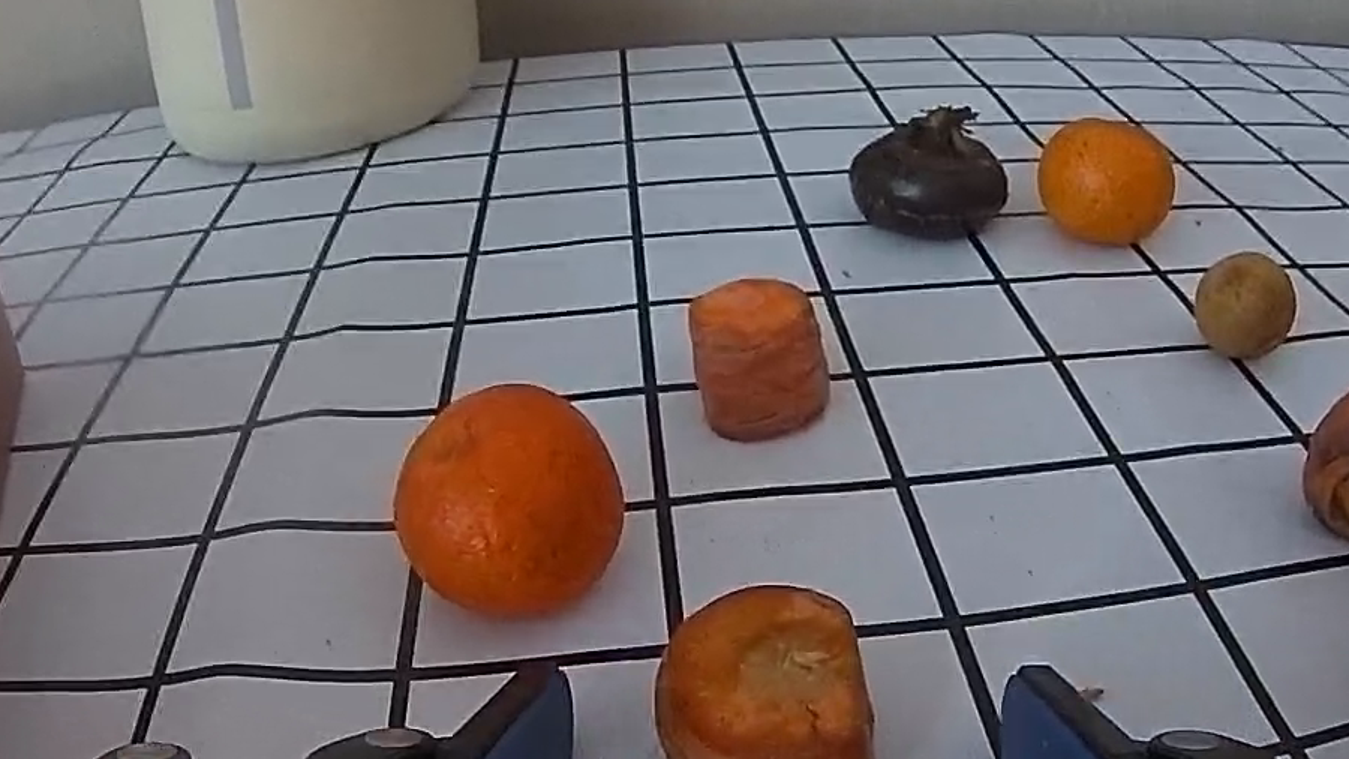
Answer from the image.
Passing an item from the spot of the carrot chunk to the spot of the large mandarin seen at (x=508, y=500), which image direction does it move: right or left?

left

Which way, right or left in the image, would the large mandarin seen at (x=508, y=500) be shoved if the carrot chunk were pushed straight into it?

left

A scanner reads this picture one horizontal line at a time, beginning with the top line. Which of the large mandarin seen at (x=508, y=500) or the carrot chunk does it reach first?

the large mandarin

